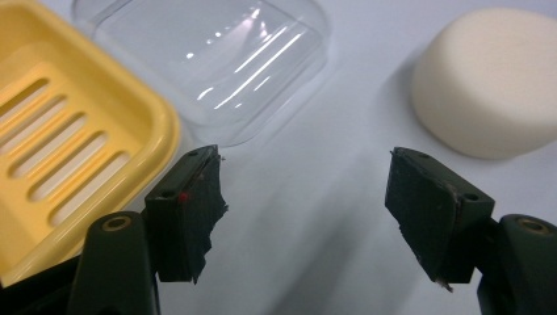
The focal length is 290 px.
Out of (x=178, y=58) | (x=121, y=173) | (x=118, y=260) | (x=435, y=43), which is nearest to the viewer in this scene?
(x=118, y=260)

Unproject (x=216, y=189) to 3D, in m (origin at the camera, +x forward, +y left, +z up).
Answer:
(0.090, 0.020, -0.010)

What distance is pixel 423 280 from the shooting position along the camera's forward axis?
11.4cm

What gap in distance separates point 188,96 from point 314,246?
101 mm

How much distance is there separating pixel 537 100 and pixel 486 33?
3.5 centimetres

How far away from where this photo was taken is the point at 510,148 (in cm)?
11.4

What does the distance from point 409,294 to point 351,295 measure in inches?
0.90

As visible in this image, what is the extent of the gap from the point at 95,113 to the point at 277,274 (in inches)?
4.63

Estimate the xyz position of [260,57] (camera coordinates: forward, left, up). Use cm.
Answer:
(16.3, 1.0, 5.8)

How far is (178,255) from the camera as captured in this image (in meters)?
0.068

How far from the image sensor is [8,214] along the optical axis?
0.123m

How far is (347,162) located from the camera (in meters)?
0.135

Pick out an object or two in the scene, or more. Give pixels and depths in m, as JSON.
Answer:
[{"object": "dish", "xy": [71, 131], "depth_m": 0.139}, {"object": "lid", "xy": [212, 62], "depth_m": 0.163}, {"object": "soap", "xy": [490, 88], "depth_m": 0.107}]

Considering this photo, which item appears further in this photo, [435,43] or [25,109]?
[25,109]

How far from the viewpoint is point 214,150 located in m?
0.093

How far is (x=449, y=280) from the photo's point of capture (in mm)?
70

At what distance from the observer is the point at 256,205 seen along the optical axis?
0.129 metres
